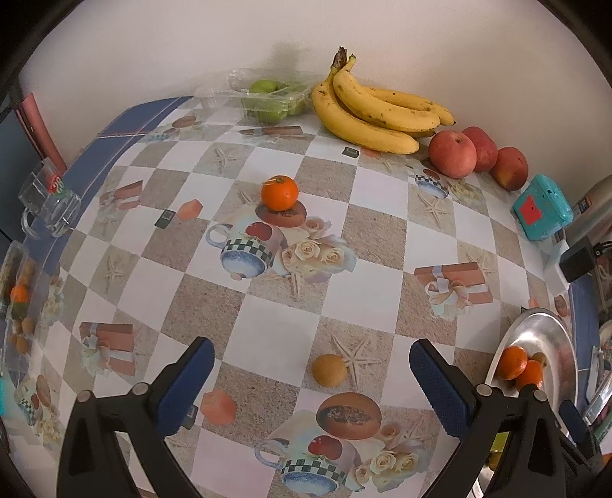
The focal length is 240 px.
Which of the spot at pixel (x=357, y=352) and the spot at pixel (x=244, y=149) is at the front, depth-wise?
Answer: The spot at pixel (x=357, y=352).
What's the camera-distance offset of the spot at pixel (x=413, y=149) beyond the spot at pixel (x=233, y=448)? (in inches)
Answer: 5.2 inches.
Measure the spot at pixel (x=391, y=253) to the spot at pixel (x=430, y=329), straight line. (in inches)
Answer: 3.3 inches.
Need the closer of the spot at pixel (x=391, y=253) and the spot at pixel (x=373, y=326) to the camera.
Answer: The spot at pixel (x=373, y=326).
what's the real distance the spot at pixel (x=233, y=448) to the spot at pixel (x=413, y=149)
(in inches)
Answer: 15.4 inches.
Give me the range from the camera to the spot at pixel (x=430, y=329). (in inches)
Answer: 7.6 inches.
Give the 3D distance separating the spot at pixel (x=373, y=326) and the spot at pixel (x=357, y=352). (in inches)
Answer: 1.0 inches.
